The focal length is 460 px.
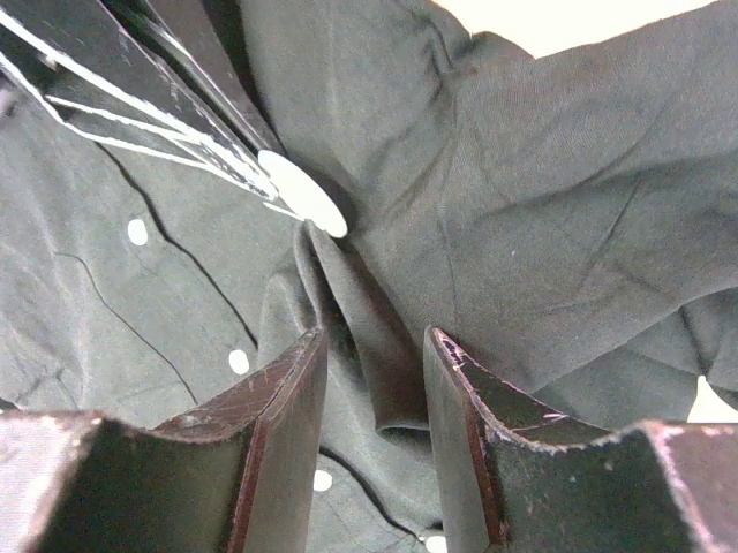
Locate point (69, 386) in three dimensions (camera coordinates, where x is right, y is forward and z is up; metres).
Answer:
(-0.208, 0.303, -0.069)

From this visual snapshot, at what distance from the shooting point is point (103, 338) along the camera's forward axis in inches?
10.45

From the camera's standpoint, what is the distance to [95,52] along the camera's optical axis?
4.53 inches

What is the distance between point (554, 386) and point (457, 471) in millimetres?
80

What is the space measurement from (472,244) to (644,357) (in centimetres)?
7.1

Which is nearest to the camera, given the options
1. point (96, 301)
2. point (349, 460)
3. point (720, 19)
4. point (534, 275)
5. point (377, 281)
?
point (720, 19)

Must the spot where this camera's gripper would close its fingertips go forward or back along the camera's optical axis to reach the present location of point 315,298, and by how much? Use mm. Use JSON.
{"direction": "forward", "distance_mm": 24}

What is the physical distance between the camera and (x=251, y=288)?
0.21 meters

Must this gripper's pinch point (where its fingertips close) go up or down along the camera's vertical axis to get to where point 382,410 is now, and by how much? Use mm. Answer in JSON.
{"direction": "down", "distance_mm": 24}

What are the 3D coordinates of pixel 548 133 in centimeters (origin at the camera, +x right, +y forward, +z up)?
(4.5, 11.9, 4.0)

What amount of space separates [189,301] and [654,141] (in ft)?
0.69

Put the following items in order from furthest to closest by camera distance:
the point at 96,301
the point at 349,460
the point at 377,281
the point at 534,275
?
the point at 96,301 > the point at 349,460 > the point at 377,281 > the point at 534,275

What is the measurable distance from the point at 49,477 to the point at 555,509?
47 millimetres

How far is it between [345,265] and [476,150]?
0.06 metres

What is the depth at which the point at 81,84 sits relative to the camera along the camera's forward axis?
0.474 feet

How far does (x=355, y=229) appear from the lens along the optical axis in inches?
6.91

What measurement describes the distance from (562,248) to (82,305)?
0.861 feet

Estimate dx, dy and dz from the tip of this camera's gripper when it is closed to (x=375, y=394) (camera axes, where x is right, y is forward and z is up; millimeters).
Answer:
(0, 3, -19)

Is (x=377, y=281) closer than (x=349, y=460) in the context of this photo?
Yes

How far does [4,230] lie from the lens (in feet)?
0.86

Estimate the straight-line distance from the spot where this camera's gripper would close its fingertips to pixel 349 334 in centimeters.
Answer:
2.5

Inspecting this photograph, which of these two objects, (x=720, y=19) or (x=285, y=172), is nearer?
(x=720, y=19)

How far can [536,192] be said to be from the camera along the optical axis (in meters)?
0.13

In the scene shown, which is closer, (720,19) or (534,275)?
(720,19)

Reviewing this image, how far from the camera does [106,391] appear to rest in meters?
0.28

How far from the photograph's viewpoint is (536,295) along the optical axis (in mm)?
138

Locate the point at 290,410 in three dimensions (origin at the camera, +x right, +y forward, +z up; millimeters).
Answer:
(-17, 89, -25)
